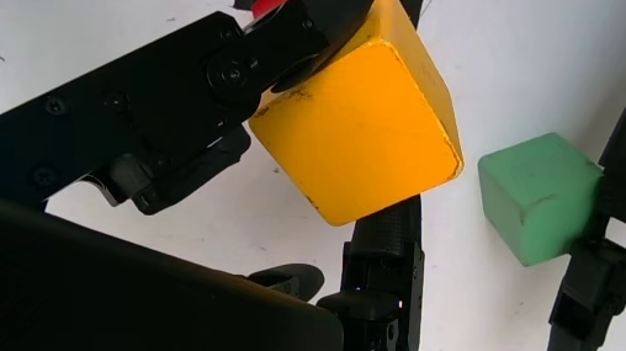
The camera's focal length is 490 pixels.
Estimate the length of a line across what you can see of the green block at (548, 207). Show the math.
Real span ≈ 6.4 cm
Opposite edges: (525, 142), (565, 252)
Span in the image = √((565 − 525)² + (252 − 142)²) = 117 px
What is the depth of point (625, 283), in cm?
23.3
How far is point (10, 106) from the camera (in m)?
0.234
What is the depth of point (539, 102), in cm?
26.4
